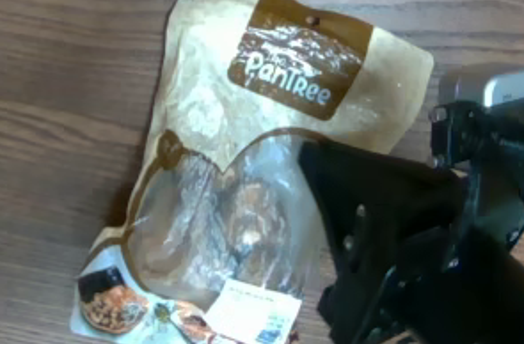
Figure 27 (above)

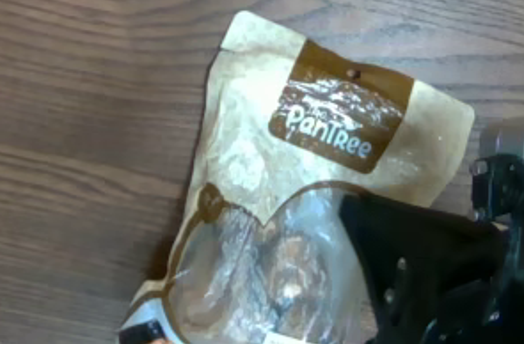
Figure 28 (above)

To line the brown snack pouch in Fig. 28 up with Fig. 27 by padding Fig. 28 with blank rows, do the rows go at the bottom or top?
Bottom
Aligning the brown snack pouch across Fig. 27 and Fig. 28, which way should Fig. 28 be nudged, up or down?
Up
